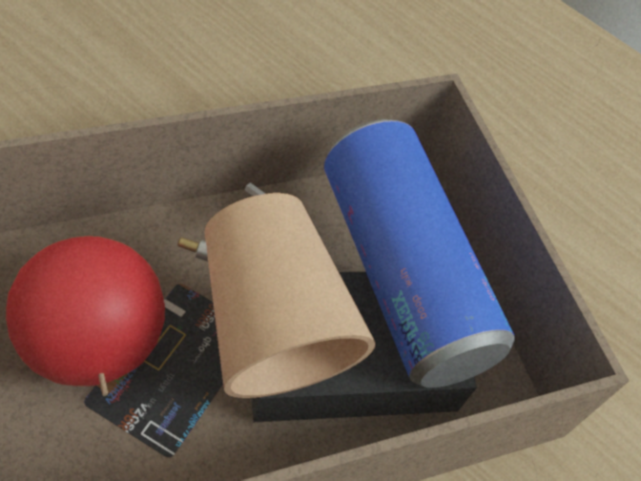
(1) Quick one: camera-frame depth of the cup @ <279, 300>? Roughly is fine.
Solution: 350 millimetres
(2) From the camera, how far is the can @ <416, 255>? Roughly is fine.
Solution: 394 millimetres
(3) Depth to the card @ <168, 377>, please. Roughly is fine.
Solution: 430 millimetres
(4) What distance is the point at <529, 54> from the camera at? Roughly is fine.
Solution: 619 millimetres
